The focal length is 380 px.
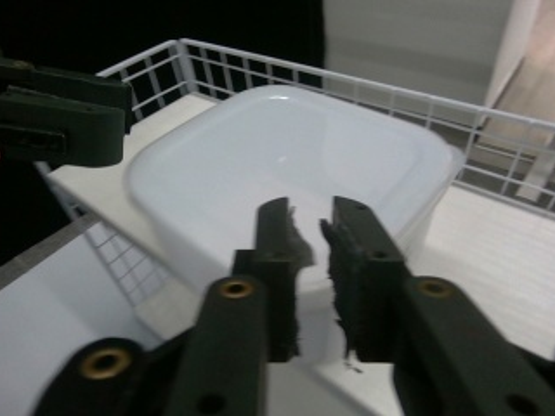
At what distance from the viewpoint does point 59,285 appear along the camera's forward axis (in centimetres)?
47.2

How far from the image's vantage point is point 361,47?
1.731m

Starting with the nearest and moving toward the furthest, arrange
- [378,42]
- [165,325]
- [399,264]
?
1. [399,264]
2. [165,325]
3. [378,42]

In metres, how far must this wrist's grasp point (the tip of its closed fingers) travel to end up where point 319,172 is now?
0.081

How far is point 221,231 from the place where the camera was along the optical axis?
16.8 centimetres

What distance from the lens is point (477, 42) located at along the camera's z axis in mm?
1430

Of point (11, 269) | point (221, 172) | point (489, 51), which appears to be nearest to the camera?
point (221, 172)

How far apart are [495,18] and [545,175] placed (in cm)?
61.0

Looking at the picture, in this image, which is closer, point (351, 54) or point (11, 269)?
point (11, 269)

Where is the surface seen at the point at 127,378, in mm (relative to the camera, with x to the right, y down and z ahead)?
(-21, 24, 52)

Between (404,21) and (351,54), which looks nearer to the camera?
(404,21)

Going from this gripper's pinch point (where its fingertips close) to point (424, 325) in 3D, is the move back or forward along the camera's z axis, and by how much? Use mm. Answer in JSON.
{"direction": "back", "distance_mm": 52}

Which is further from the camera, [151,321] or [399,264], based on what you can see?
[151,321]

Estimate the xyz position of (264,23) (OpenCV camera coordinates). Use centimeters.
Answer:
(-5.4, -77.8, 158.0)

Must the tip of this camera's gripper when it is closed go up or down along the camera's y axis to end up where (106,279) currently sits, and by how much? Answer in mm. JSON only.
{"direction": "down", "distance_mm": 82}

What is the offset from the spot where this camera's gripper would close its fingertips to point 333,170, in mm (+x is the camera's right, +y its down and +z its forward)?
(19, -27, 75)

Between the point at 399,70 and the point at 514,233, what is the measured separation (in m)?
1.653

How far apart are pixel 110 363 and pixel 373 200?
13.8 cm

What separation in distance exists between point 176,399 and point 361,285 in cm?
4.3

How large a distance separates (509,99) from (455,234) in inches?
79.10

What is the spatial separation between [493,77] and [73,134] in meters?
1.699

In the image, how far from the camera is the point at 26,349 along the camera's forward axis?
412 mm

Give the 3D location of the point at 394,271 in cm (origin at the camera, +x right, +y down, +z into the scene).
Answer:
(2.3, 1.3, 7.5)

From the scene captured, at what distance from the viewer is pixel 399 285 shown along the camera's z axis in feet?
0.239

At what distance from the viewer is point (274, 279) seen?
0.077 m

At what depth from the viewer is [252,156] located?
7.75 inches

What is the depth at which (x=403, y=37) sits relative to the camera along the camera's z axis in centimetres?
158.9
